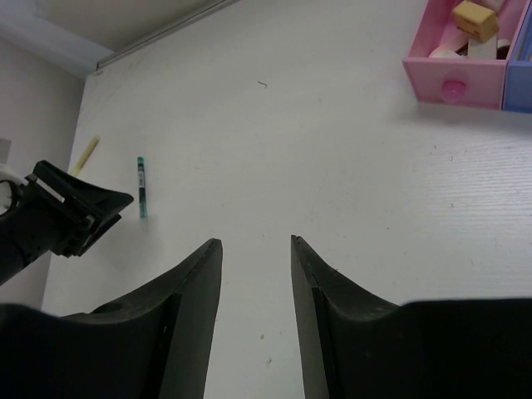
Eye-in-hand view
### I need to center on the pink bin at [432, 79]. Shift left or right? Tell me briefly.
Looks like right.

### Quick sanity check: is the beige block at [475, 18] closer than 0.11 m to the end effector tips?
no

### Tool tip moves 0.12 m along its heading. Still short of the pink bin at [432, 79] afterwards?
yes

